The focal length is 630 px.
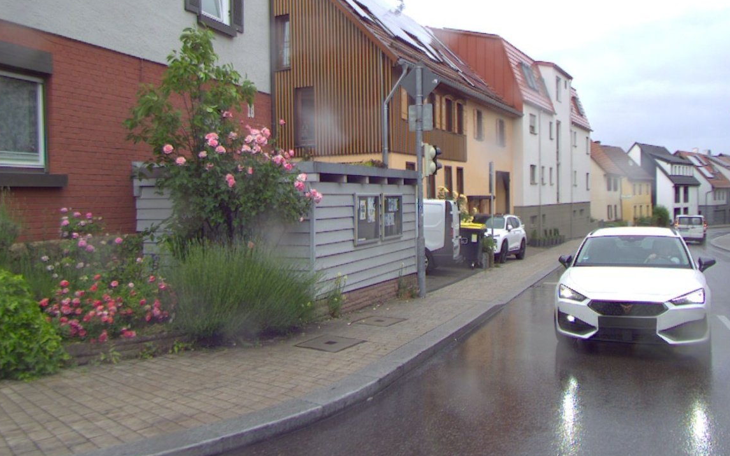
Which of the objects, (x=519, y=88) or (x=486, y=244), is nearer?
(x=486, y=244)

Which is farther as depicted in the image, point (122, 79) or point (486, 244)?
point (486, 244)

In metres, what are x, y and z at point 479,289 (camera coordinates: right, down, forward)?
(2.34, 1.21, 13.05)

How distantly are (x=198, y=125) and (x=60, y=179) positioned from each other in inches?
76.7

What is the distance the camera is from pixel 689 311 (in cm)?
760

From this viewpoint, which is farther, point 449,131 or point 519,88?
point 519,88

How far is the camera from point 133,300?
250 inches

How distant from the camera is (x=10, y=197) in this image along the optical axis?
24.9 ft

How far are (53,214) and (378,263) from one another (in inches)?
210

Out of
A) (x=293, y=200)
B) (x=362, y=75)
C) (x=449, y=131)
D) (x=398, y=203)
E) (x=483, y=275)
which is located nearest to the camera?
(x=293, y=200)

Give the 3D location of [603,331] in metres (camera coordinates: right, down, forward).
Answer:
(2.83, 1.18, 7.61)

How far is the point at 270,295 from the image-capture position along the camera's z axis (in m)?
7.21

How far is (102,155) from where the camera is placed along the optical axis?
909cm

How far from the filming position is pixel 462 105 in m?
27.5

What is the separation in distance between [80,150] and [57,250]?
4.70 feet

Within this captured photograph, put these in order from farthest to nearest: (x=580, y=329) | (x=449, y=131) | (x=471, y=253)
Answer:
(x=449, y=131)
(x=471, y=253)
(x=580, y=329)

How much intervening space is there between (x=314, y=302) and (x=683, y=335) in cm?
449

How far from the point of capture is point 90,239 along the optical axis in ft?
24.2

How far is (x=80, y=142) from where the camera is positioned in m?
8.71

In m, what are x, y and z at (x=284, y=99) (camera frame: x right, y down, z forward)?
(-2.94, -4.49, 22.50)

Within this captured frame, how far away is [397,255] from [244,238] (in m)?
4.55

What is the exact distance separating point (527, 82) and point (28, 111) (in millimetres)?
33125

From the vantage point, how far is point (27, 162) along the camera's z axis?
26.2ft
